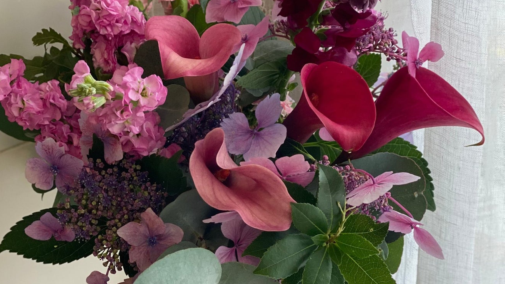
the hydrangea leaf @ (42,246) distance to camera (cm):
83.3
